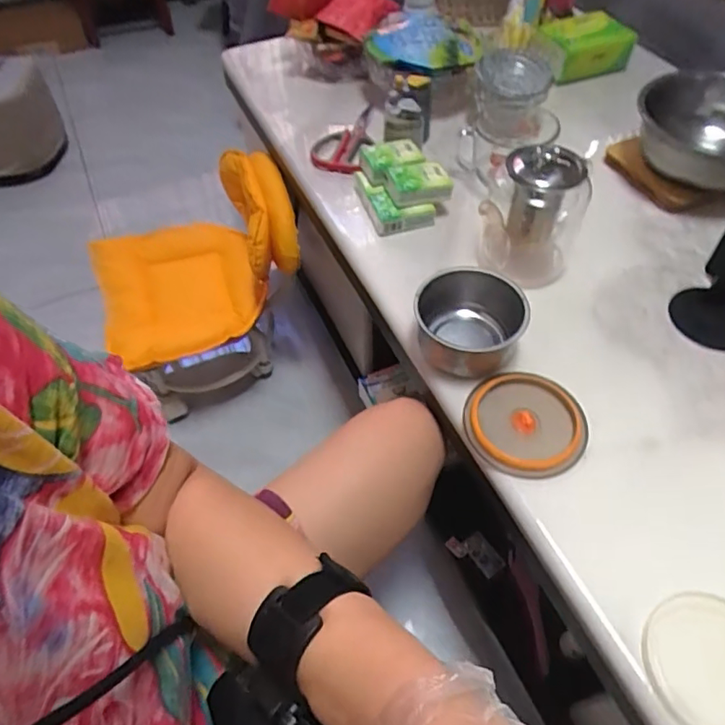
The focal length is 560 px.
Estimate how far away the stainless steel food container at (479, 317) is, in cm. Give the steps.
Endpoints: (414, 317), (530, 317)
Physical span ~ 12.1 cm
Apparent span = 530 - 414 = 116 px
Distance = focal length * physical span / apparent span = 560 * 12.1 / 116 = 58.4 cm
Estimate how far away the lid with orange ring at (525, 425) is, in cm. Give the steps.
Endpoints: (462, 423), (587, 423)
Physical span ~ 11.9 cm
Apparent span = 587 - 462 = 125 px
Distance = focal length * physical span / apparent span = 560 * 11.9 / 125 = 53.3 cm
